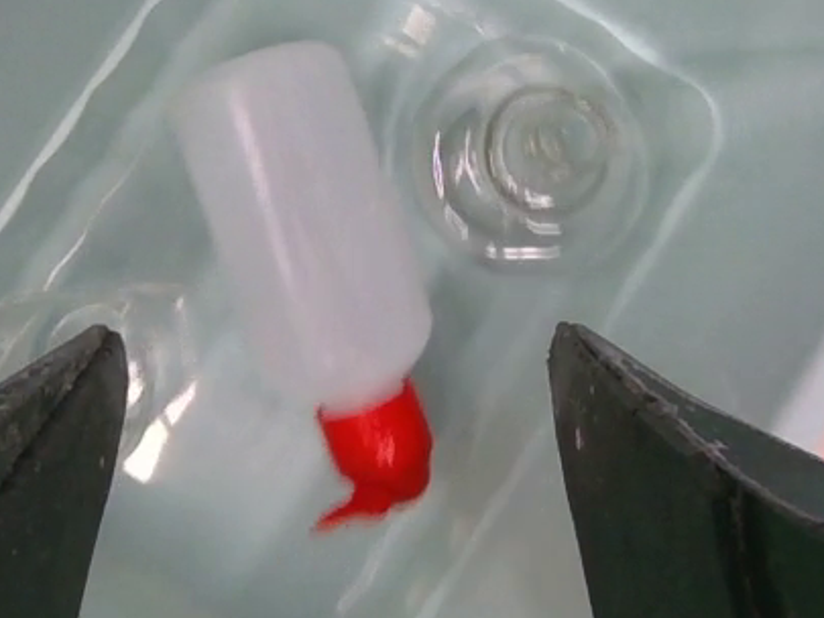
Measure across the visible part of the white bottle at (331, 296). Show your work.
Physical size ~ 15.0 cm
Endpoints: (248, 56), (403, 501)
Apparent size = sqrt((403 - 248)**2 + (501 - 56)**2) = 471 px
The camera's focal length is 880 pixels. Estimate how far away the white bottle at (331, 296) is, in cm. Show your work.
Depth = focal length * physical size / apparent size = 880 * 15.0 / 471 = 28.0 cm
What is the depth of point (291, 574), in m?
0.315
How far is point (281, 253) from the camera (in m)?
0.274
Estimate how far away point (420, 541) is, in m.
0.309
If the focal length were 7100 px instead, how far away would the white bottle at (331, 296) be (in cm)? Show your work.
Depth = focal length * physical size / apparent size = 7100 * 15.0 / 471 = 226.1 cm
